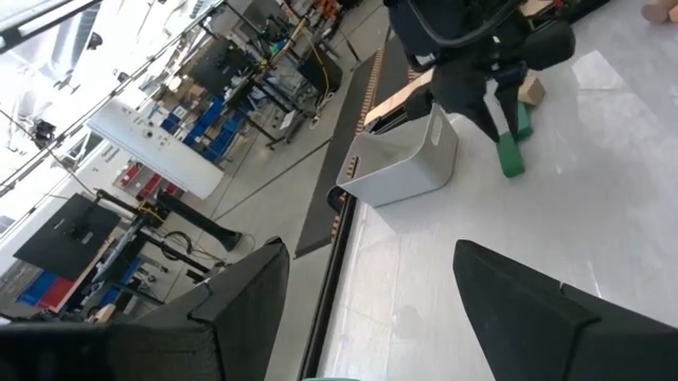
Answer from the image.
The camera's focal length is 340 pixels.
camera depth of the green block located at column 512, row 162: 43 cm
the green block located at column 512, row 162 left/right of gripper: right
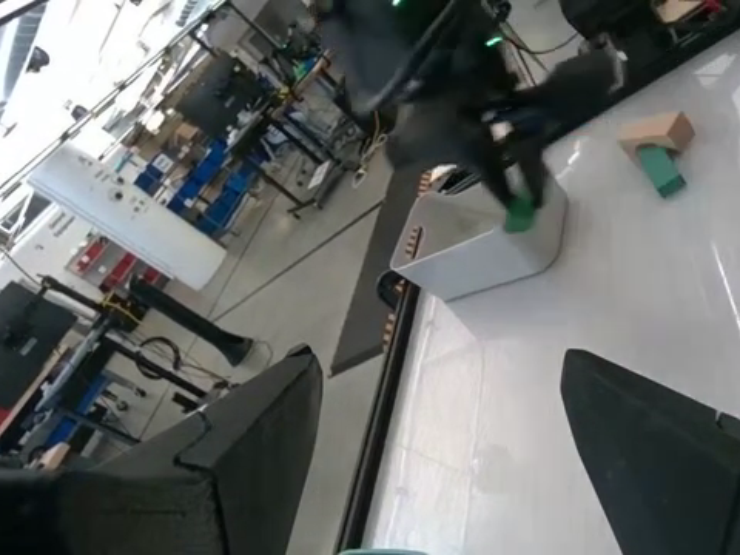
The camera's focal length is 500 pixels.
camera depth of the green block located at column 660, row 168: 47 cm
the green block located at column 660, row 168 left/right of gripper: right
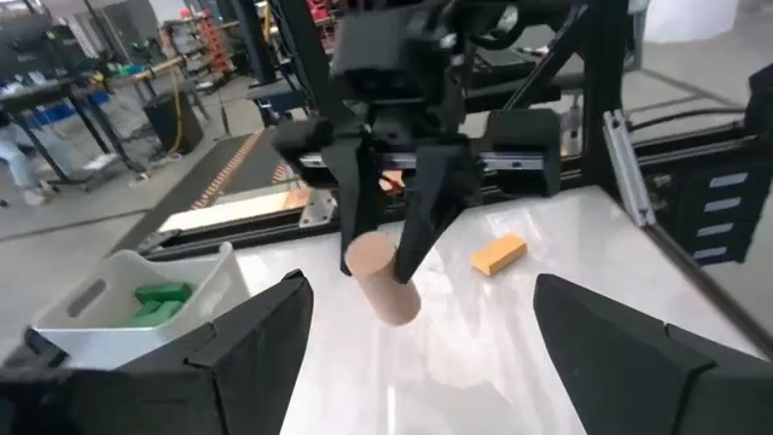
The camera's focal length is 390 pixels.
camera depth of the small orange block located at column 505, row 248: 45 cm
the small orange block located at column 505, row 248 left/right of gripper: right
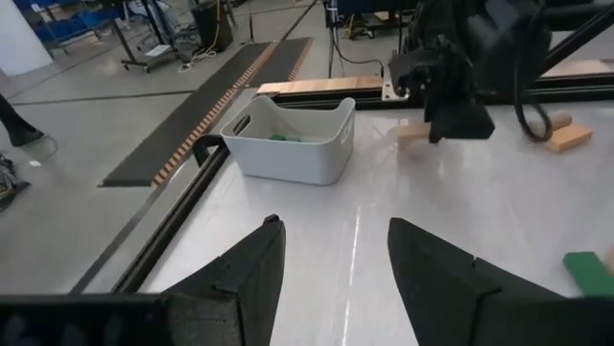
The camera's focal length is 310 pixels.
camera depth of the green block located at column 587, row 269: 30 cm
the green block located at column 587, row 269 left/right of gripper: right
